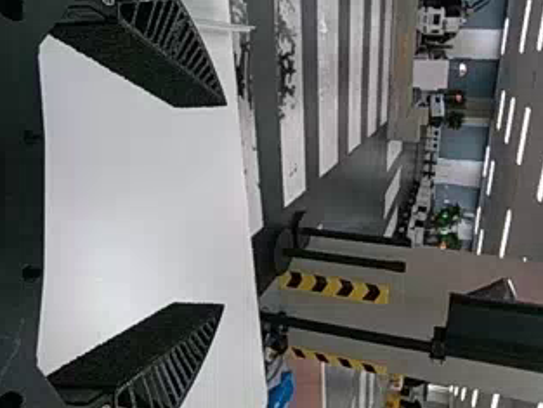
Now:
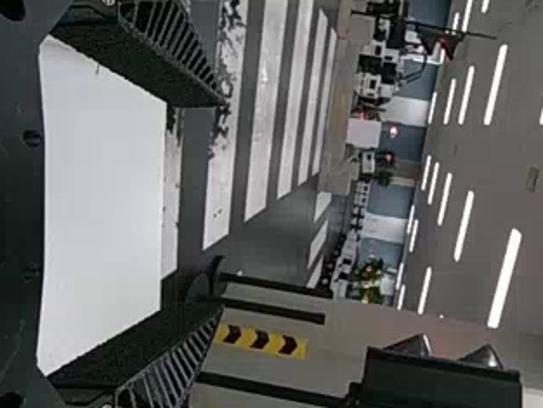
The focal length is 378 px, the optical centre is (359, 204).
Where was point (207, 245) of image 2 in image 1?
[287, 202]
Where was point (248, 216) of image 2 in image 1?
[323, 171]
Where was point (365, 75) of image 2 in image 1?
[427, 10]
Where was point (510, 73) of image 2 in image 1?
out of view
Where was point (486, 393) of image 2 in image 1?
out of view
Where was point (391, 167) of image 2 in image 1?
[462, 108]
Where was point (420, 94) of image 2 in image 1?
[490, 23]
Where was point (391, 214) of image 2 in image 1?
[465, 157]
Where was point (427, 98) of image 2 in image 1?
[498, 26]
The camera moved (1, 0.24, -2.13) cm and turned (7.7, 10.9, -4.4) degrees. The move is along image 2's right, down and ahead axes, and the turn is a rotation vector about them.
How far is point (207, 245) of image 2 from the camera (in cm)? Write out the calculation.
Match in image 1: (287, 202)
Lens distortion: small
Without the rotation = (287, 202) rotated by (-7.7, -10.9, 4.4) degrees = (206, 246)
Parallax in x = 206 - 207 = -1 px, too small to triangulate
Depth ≈ 257.8 cm
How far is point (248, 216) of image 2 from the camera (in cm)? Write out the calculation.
Match in image 1: (323, 171)
Lens distortion: small
Without the rotation = (323, 171) rotated by (-7.7, -10.9, 4.4) degrees = (249, 216)
Parallax in x = 249 - 248 = 1 px, too small to triangulate
Depth ≈ 332.9 cm
